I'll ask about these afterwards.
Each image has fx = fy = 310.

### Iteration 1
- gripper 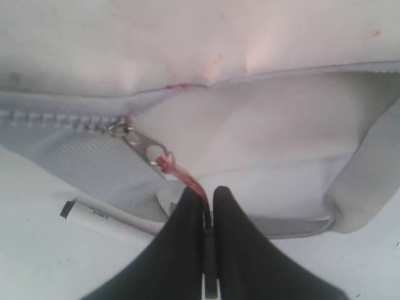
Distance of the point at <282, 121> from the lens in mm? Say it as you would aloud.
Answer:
two hundred twenty-four millimetres
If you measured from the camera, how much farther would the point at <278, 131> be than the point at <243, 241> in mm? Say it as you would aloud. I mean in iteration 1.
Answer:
one hundred forty-six millimetres

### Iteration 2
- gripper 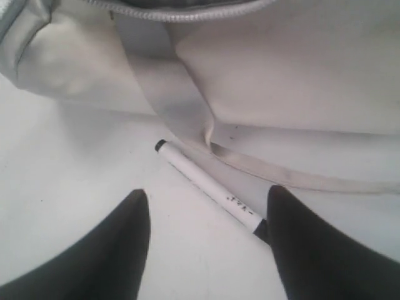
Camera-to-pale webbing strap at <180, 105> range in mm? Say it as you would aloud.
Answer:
two hundred thirty-nine millimetres
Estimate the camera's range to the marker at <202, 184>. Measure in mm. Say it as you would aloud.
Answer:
two hundred fifty-two millimetres
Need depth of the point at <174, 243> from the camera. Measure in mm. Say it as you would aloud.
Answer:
two hundred fifty-two millimetres
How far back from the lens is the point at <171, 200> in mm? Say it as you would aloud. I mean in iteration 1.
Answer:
two hundred nineteen millimetres
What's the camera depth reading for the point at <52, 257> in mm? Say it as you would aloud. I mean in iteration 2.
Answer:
two hundred seventy-four millimetres
